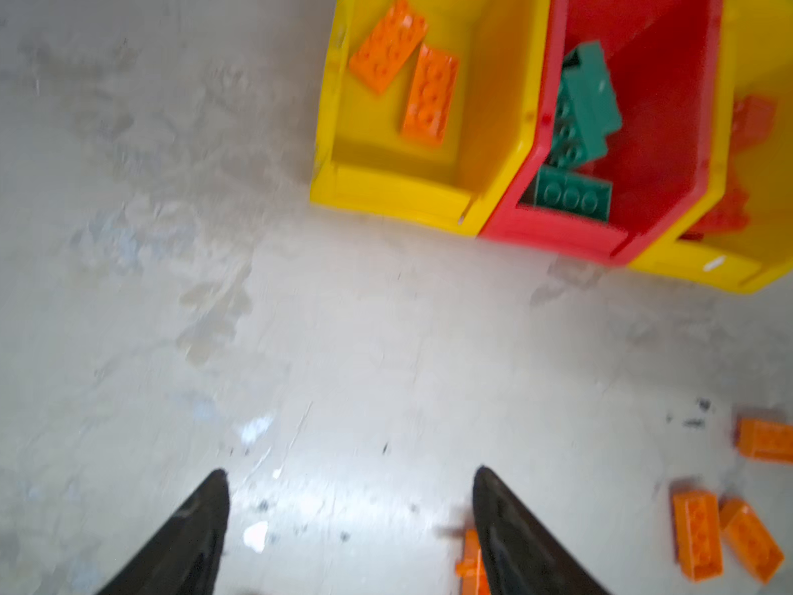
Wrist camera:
[request] Taking x to grow rightward, would the offset dx = x_centre - x_object for the orange brick seen at (694,506) be negative or positive?
[reply] negative
[request] In a left-right mirrored copy of this photo, which side shows the red container seen at (657,36), right or left?
[reply] left
